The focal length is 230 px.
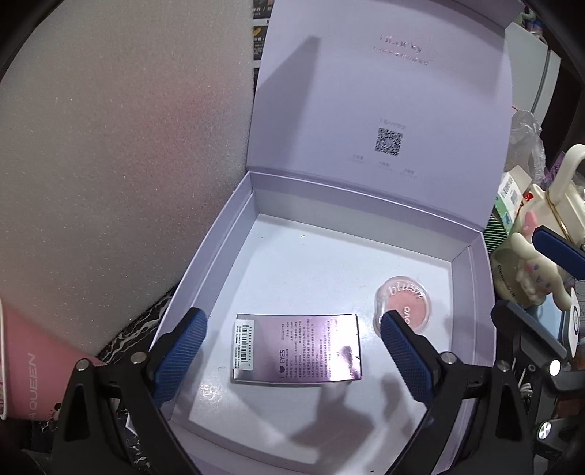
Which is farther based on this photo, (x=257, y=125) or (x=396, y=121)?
(x=257, y=125)

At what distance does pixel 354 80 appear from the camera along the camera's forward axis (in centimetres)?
12.9

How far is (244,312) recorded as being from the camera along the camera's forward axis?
0.572 ft

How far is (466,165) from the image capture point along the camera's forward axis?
13.0 centimetres

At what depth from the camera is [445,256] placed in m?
0.185

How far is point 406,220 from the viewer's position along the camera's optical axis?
0.170 meters

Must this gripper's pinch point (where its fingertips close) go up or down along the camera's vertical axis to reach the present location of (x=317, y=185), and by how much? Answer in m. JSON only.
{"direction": "up", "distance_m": 0.084}

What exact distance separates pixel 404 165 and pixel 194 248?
0.601 ft

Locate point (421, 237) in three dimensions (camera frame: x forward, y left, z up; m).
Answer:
(0.177, -0.117, 0.009)

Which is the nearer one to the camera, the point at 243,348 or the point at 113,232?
the point at 113,232

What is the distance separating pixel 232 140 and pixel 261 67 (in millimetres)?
71

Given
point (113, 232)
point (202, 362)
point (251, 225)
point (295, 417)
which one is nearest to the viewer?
point (113, 232)

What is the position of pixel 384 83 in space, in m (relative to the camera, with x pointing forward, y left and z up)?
(0.123, -0.069, 0.122)

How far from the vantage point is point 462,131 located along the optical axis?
11.9 centimetres

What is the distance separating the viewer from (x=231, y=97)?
126mm

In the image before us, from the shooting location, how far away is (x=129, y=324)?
16.5 centimetres

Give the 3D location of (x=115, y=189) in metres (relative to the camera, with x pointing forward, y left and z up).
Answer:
(0.095, 0.100, 0.033)

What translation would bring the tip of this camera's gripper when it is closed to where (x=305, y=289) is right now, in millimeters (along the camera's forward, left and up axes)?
(55, -12, -1)

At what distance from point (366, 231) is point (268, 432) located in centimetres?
18.8

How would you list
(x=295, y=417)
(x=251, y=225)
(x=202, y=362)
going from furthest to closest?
(x=251, y=225) > (x=202, y=362) > (x=295, y=417)

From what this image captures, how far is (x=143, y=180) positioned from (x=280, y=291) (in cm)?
13.4

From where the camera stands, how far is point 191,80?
0.092 m

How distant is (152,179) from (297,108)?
117mm

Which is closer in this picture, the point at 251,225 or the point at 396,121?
the point at 396,121

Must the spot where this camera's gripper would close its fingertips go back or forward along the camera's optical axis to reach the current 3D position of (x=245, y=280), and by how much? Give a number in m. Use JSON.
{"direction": "forward", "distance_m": 0.060}

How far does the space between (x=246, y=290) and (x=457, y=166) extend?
204 millimetres

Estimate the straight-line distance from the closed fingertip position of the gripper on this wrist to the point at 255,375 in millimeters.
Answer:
58
